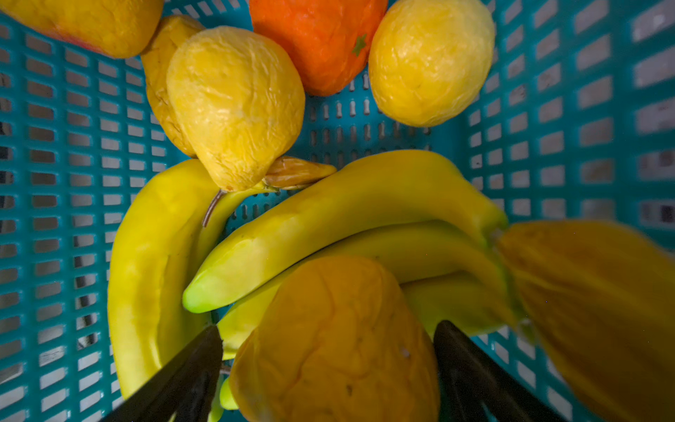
**How much more must the gripper move forward for its fingers to be level with the teal basket @ 561,141?**
Approximately 0.6 inches.

**The wrinkled yellow toy fruit @ 336,358 within 0.7 inches of the fingers' ends?**
Nope.

**What move in the plane normal to the approach direction makes the tool tip face the teal basket @ 561,141 head-on?**
Right by 3.1 inches and up by 2.7 inches.

